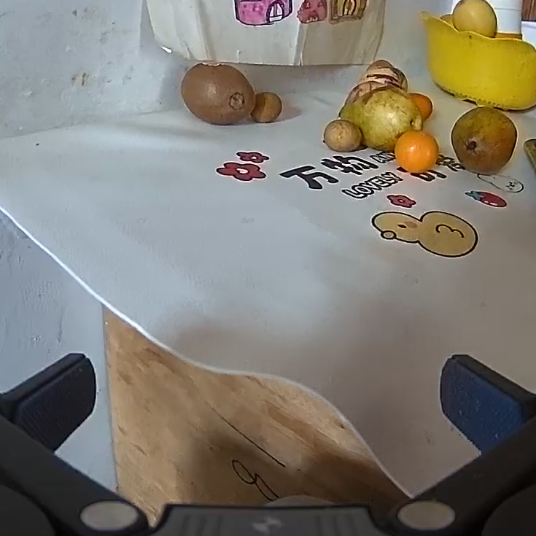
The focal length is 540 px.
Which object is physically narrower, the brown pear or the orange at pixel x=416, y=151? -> the orange
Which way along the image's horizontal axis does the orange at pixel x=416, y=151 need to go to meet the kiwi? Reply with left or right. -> left
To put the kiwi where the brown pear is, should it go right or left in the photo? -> right
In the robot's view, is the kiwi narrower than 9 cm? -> yes
